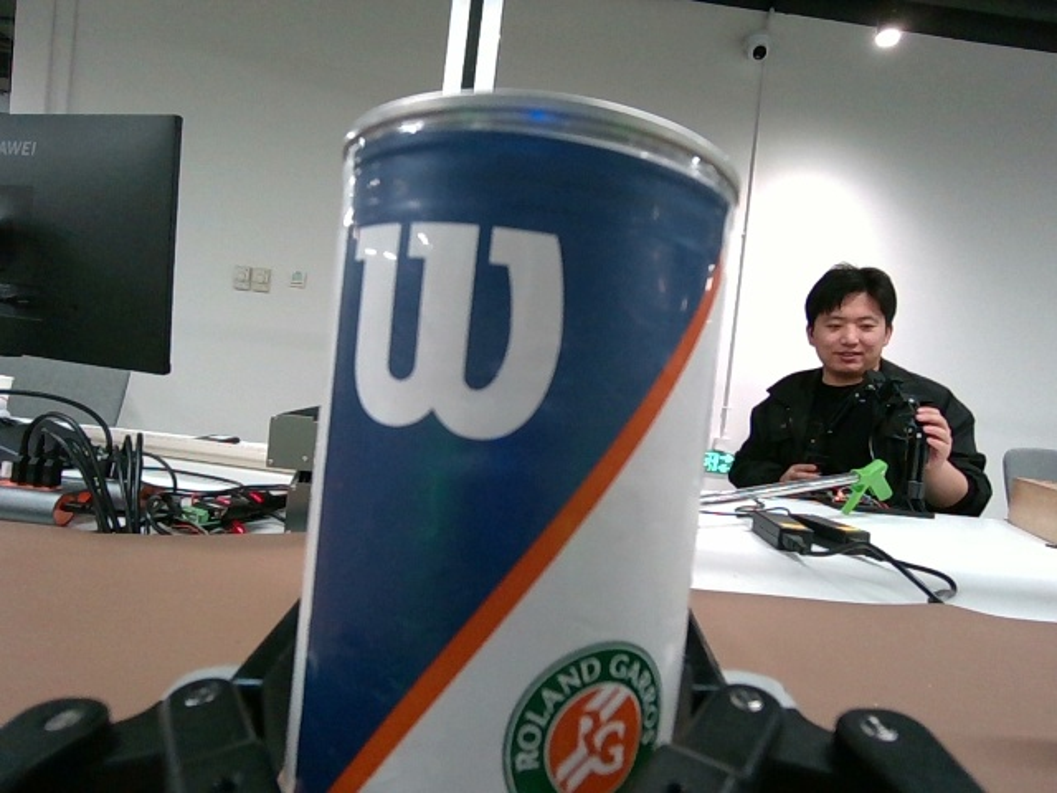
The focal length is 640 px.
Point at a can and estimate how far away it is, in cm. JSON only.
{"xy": [516, 412], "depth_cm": 9.2}
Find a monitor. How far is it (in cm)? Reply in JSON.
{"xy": [90, 182], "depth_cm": 79.0}
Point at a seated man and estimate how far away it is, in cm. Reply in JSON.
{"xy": [834, 417], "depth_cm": 143.2}
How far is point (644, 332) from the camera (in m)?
0.097
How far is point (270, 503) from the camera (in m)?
0.710
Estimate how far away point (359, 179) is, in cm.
10.2
